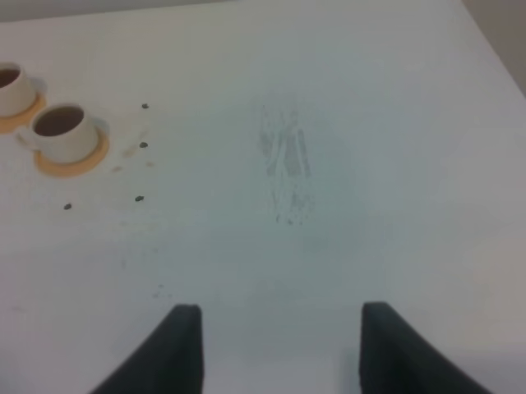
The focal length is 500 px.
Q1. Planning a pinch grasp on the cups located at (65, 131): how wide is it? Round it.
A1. 6 centimetres.

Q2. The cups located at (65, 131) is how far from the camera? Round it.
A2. 51 centimetres.

